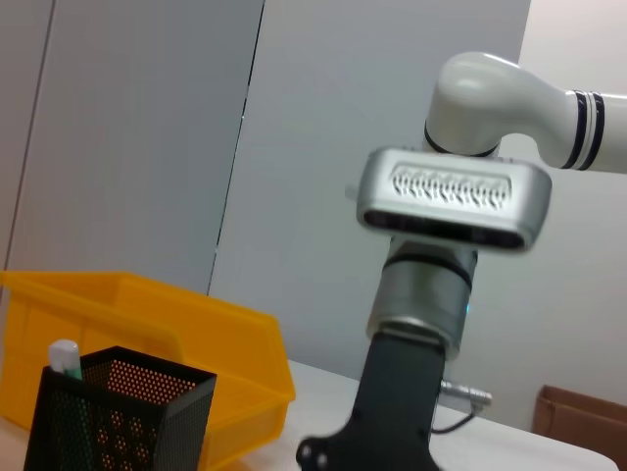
deeper object, the spot at [521, 282] vs the pen holder at [108, 413]	spot at [521, 282]
more remote of the spot at [195, 17] and the spot at [287, 173]	spot at [287, 173]
